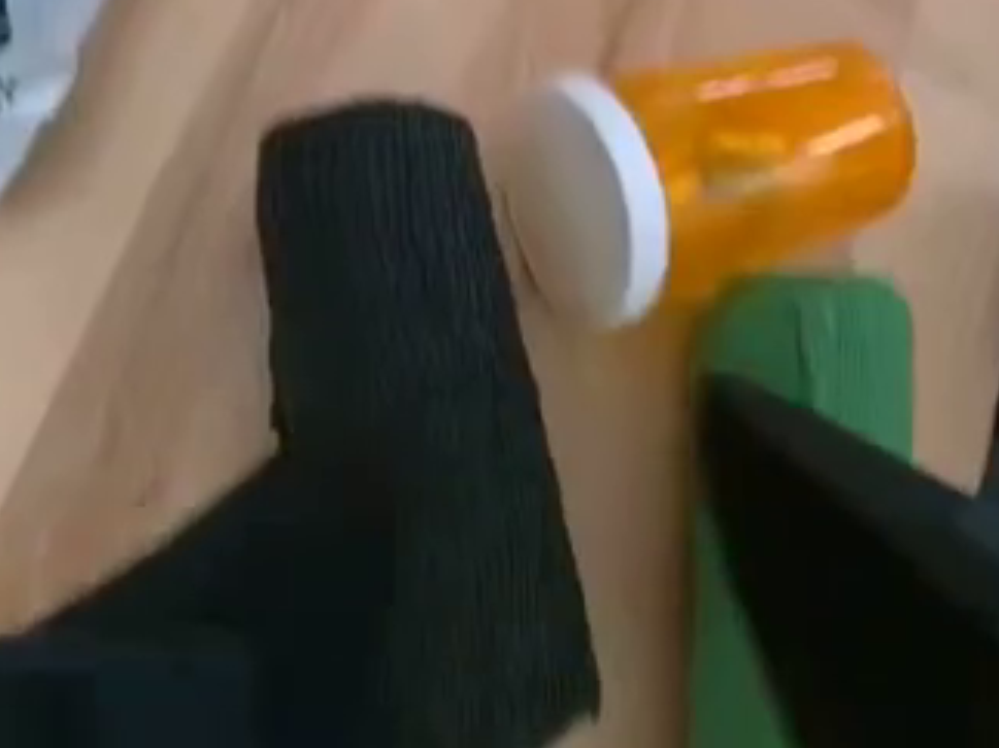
> With depth held fixed, what translation aligns the gripper with the white cap at <583, 190> (metres)? A rough figure will do.
0.01 meters to the right, 0.01 meters up
> What depth would a depth sensor at the camera report for the orange vial at <712, 165> (metres)? A rough figure will do.
roughly 0.16 meters
> Moving forward 0.04 meters along where it's aimed, does the hand stay short of the white cap at <583, 190>?
yes
> is it lined up with the orange vial at <712, 165> within 0.05 meters or not
yes
